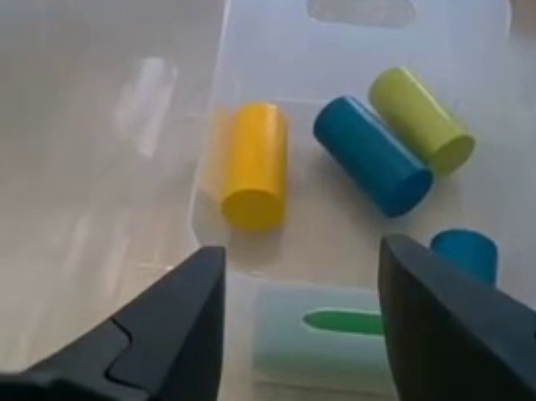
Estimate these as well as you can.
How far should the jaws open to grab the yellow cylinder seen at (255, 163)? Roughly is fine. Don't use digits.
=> Three centimetres.
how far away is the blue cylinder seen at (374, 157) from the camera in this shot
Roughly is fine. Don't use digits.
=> Thirty centimetres.
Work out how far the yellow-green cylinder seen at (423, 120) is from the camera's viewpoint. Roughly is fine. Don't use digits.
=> Thirty-two centimetres.
